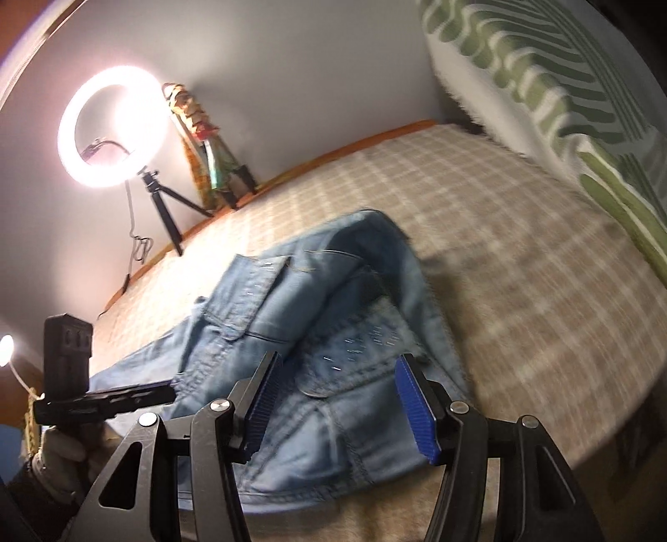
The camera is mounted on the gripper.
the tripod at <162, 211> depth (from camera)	0.447 meters
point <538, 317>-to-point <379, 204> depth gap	0.168 meters
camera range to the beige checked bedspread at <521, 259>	0.178 meters
